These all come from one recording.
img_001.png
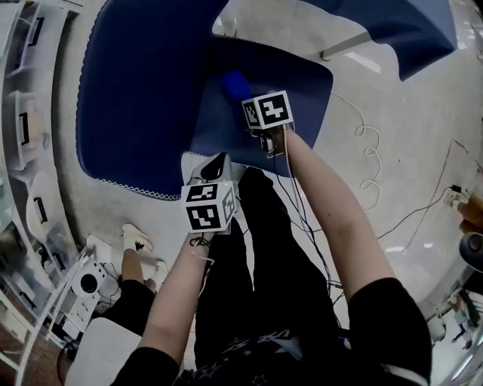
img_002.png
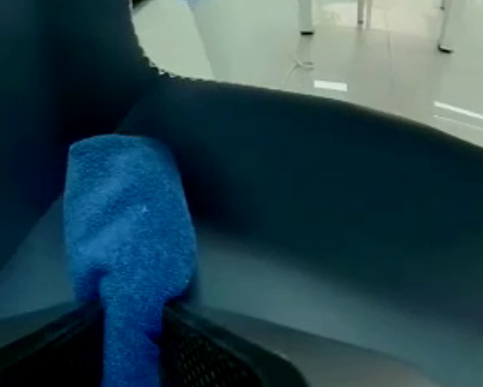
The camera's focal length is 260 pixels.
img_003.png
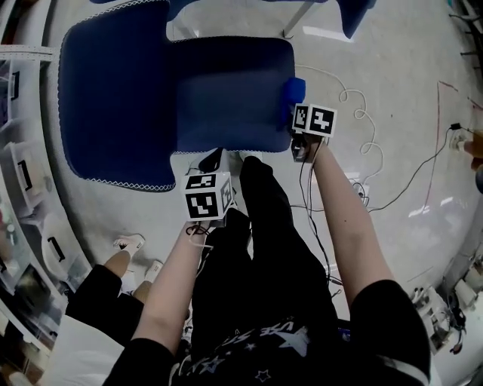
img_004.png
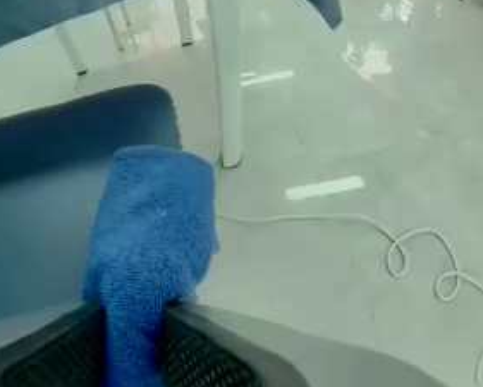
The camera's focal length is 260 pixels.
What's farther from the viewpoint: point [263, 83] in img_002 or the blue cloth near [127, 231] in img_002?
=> Comparing the blue cloth near [127, 231] in img_002 and point [263, 83] in img_002, the more distant object is point [263, 83] in img_002.
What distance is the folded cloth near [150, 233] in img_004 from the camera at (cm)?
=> The image puts the folded cloth near [150, 233] in img_004 at a depth of 10.5 cm.
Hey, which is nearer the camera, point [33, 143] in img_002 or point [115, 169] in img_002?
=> Looking at point [33, 143] in img_002 and point [115, 169] in img_002, the camera sits closer to point [115, 169] in img_002.
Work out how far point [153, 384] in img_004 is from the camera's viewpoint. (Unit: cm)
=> The depth at point [153, 384] in img_004 is 9.4 cm.
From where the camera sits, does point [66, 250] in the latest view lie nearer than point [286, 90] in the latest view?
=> yes
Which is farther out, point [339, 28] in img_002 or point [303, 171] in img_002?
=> Between point [339, 28] in img_002 and point [303, 171] in img_002, the object deeper in the scene is point [339, 28] in img_002.
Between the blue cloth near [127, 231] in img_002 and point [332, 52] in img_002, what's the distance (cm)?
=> The real-world distance between the blue cloth near [127, 231] in img_002 and point [332, 52] in img_002 is approximately 99.0 cm.
